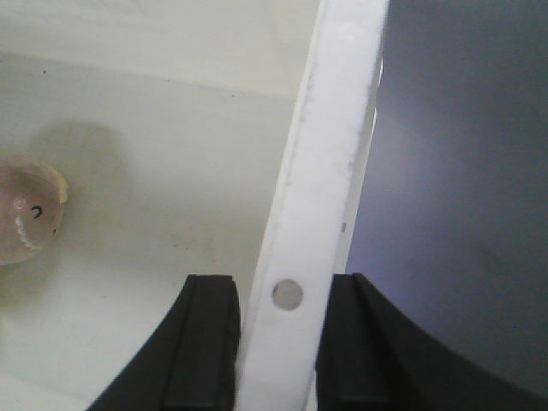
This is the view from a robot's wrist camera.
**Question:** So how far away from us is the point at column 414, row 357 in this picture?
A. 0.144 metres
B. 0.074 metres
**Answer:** B. 0.074 metres

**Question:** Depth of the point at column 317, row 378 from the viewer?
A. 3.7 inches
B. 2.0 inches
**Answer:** A. 3.7 inches

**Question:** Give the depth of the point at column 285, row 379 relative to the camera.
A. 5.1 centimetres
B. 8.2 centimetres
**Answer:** B. 8.2 centimetres

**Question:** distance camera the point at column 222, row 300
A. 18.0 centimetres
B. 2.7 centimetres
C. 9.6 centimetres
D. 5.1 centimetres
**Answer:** C. 9.6 centimetres

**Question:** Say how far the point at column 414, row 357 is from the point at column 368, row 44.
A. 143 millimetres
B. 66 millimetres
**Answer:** B. 66 millimetres

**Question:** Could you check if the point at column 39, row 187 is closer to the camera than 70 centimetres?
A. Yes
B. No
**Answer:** A. Yes

